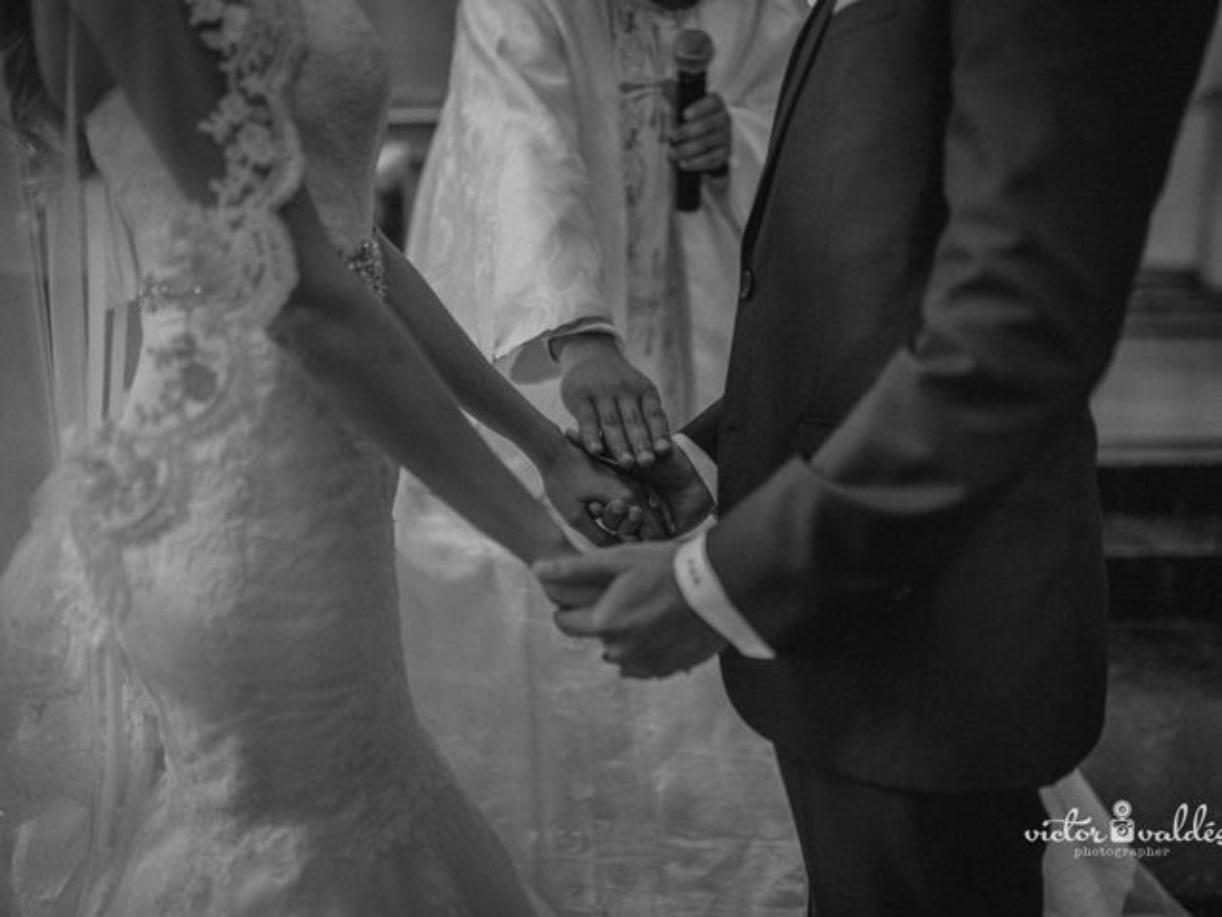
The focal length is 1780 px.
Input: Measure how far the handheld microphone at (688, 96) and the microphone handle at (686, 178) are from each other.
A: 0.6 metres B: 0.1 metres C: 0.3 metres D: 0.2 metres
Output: B
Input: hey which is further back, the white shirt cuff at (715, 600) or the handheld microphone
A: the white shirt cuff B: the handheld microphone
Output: B
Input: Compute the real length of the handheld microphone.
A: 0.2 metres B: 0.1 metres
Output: A
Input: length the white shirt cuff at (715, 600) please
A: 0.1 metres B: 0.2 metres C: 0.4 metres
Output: A
